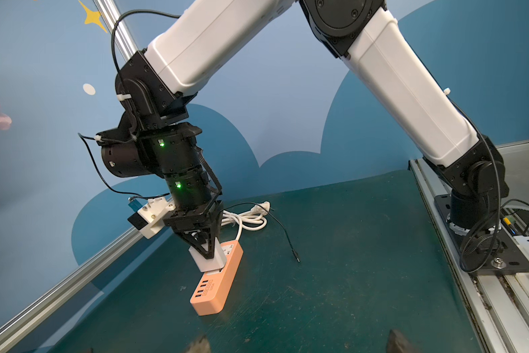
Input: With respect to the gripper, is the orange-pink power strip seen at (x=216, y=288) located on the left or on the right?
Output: The orange-pink power strip seen at (x=216, y=288) lies to the gripper's left.
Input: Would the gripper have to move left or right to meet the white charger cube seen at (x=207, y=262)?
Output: In the photo, the white charger cube seen at (x=207, y=262) is found to the left of the gripper.
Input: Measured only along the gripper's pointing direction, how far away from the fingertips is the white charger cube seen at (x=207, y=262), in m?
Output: The axial distance from the jaws to the white charger cube seen at (x=207, y=262) is 0.257 m.
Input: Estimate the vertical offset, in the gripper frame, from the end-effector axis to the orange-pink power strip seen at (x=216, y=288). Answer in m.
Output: In the tool frame, the vertical correction needed to align with the orange-pink power strip seen at (x=216, y=288) is 0.198 m down.
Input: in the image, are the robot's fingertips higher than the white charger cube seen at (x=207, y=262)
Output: No.
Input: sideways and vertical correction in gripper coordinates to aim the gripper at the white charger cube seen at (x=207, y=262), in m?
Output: Aligning the claw with the white charger cube seen at (x=207, y=262) in gripper coordinates takes 0.162 m left and 0.180 m down.
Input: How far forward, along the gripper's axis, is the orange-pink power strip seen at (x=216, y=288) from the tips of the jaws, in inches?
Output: The approach depth from the fingertips to the orange-pink power strip seen at (x=216, y=288) is about 8.5 in.
